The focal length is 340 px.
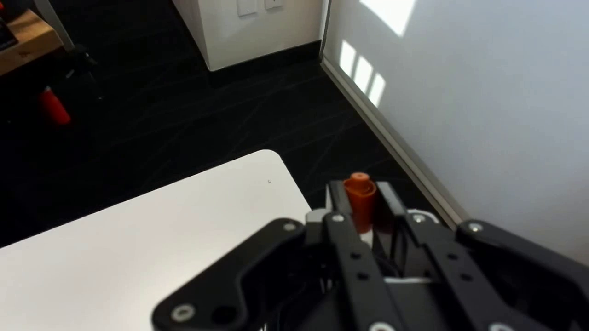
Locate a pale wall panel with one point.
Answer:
[482,101]

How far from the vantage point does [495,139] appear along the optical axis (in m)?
0.963

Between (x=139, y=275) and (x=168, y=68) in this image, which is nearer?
(x=139, y=275)

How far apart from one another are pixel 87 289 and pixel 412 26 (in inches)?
43.72

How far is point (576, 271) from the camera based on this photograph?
9.8 cm

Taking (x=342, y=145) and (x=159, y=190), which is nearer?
(x=159, y=190)

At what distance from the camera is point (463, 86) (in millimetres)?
994

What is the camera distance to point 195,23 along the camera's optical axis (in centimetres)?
144.0

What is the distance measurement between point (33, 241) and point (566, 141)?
1.009m

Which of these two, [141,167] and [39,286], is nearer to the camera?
[39,286]

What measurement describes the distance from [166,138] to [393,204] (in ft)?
4.438

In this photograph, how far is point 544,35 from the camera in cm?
75.3

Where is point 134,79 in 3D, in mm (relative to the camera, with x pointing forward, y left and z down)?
(1520, 729, -394)

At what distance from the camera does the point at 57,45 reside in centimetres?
53.7

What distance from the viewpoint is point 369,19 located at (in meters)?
1.253

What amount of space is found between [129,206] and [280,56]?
4.500 ft

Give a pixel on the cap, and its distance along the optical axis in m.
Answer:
(360,198), 0.160 m

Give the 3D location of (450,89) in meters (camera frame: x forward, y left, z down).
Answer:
(1.039, -0.472, -0.240)

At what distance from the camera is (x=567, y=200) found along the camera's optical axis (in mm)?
839
